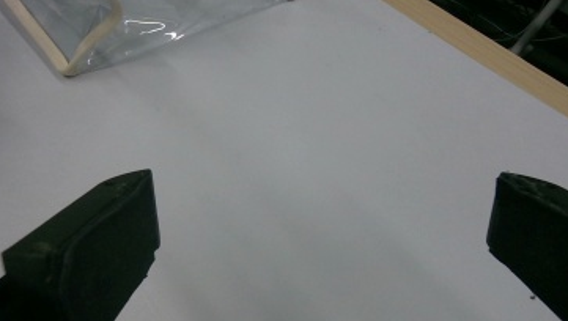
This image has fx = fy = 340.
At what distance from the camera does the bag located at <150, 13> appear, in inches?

13.3 in.

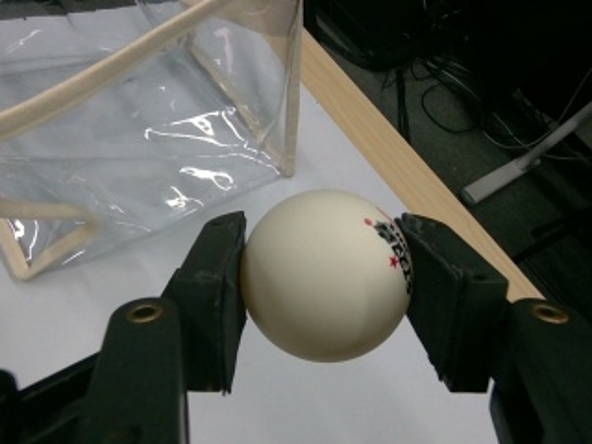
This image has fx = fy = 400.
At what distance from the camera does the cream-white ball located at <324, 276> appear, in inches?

3.0 in.

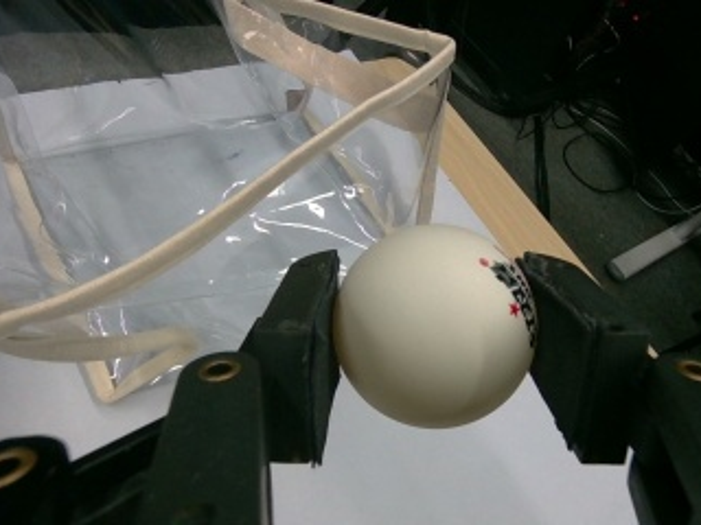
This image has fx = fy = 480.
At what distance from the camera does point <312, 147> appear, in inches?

7.6 in.

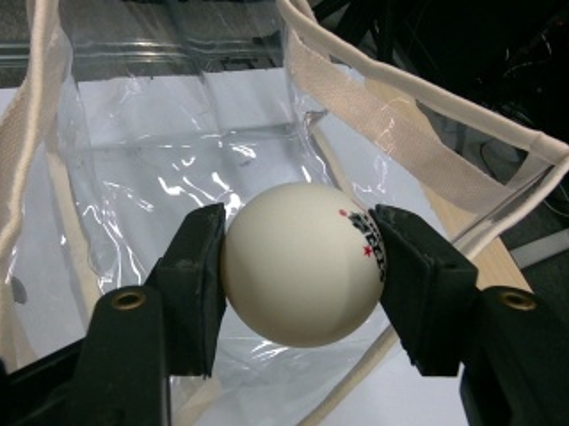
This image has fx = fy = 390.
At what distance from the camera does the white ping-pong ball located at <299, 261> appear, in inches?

3.1 in.

